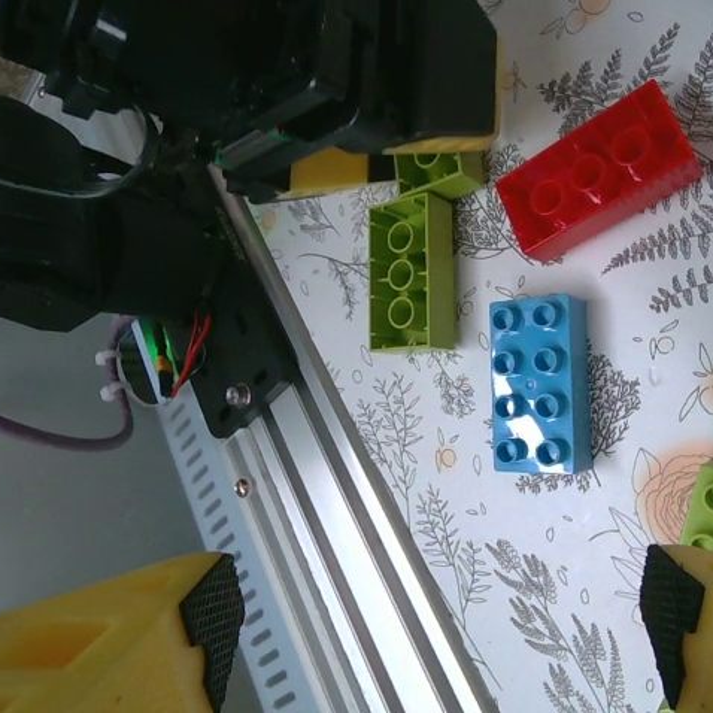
Q1. If you rotated this photo by 180 degrees, would the blue brick @ (x=539, y=382) be the lower of the two, compared with the red brick @ (x=598, y=169)?
(a) no
(b) yes
A1. (a)

Q2. Would shoving the blue brick @ (x=539, y=382) rightward bring it closer to the middle of the picture?
(a) no
(b) yes
A2. (a)

